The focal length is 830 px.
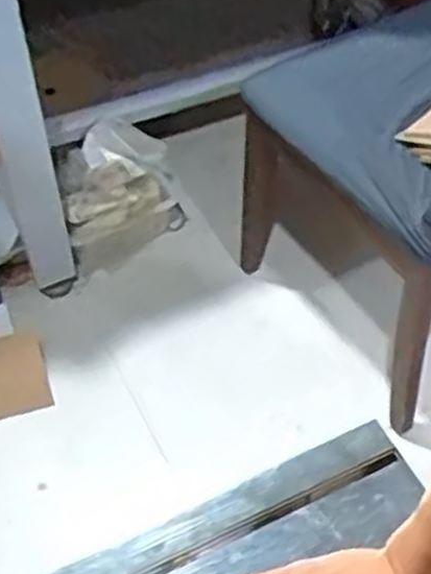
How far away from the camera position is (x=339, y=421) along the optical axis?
170.3cm

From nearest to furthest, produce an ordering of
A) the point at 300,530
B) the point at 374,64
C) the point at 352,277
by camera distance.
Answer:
the point at 300,530, the point at 374,64, the point at 352,277

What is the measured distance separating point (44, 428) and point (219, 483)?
38.9cm

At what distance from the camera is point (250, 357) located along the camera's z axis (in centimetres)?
162.8

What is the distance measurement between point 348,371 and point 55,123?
0.756 m

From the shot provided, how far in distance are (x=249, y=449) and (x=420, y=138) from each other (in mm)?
706

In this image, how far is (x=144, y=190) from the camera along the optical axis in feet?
5.621

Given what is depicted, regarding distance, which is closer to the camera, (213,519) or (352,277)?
(213,519)

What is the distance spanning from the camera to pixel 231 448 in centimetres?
164.4

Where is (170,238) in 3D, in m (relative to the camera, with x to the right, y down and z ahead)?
(-0.092, -0.096, 1.773)

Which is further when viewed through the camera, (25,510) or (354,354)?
(354,354)

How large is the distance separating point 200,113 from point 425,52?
584 millimetres

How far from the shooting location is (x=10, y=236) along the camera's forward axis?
1629 millimetres

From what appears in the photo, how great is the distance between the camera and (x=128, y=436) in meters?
1.555

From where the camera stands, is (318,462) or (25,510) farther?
(25,510)

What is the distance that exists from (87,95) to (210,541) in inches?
58.72

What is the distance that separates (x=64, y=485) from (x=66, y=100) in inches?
33.68

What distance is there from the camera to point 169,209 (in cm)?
174.1

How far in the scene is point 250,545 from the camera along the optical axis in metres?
0.567

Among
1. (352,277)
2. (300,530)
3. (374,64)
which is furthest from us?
(352,277)

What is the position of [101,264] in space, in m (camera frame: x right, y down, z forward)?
(-0.226, -0.040, 1.692)

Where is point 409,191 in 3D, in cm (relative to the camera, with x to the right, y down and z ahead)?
(28.3, -13.5, 122.6)

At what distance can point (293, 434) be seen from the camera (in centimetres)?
169.2
